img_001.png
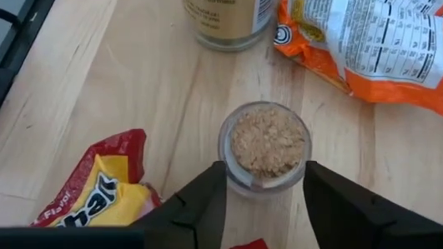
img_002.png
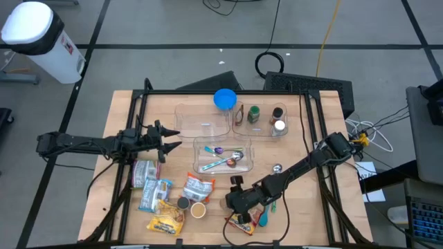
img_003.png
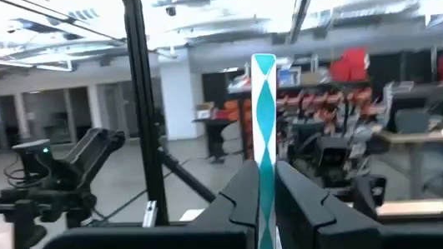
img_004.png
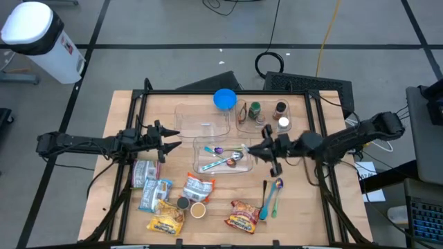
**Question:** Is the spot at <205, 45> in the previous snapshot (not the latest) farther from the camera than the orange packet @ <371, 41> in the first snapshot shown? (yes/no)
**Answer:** Yes.

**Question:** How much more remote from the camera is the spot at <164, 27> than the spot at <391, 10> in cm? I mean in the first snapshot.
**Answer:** 5.2 cm.

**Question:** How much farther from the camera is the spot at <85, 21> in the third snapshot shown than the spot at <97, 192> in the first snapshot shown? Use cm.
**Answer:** 424.1 cm.

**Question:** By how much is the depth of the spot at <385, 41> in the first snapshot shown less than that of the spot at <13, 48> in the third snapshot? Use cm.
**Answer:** 450.7 cm.

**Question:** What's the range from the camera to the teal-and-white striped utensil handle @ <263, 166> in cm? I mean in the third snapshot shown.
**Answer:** 9.7 cm.

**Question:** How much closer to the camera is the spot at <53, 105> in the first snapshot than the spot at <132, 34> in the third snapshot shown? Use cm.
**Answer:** 46.2 cm.

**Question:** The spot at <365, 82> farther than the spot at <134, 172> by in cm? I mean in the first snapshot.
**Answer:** 3.3 cm.

